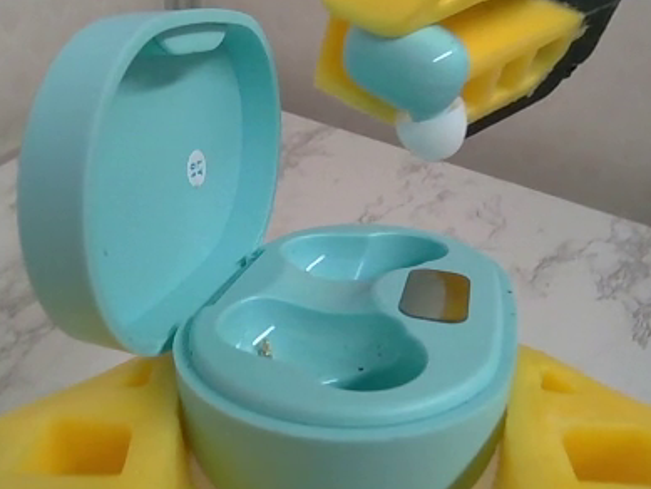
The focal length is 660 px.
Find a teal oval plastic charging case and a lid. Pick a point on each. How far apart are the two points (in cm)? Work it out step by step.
Teal oval plastic charging case: pixel (345, 355), depth: about 7.9 cm
Lid: pixel (151, 151), depth: about 9.0 cm
Offset in the image plane: about 3.7 cm
Depth offset = 9.0 - 7.9 = 1.1 cm
Total distance = sqrt(offset in the image plane^2 + depth offset^2) = sqrt(3.7^2 + 1.1^2) = 3.9 cm
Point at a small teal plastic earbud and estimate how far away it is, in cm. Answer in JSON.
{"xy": [419, 71], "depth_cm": 10.1}
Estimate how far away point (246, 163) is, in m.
0.115
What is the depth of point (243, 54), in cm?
10.6
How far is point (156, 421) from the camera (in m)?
0.069
